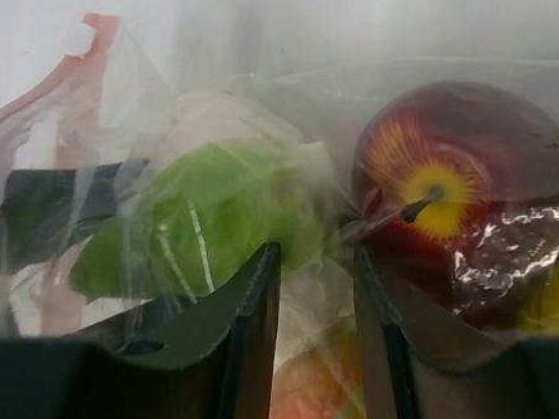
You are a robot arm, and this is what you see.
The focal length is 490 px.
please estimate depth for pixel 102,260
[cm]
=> 15.8
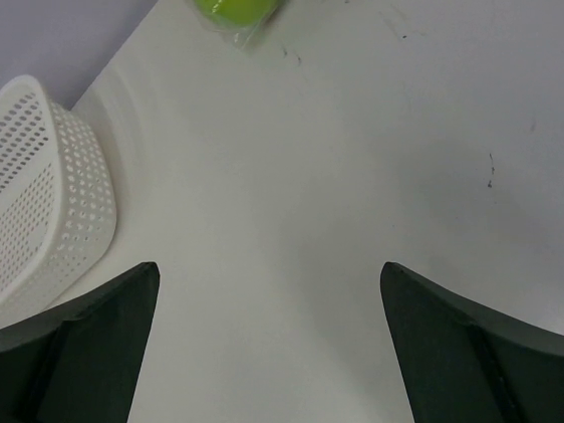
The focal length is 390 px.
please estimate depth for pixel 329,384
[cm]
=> 28.1
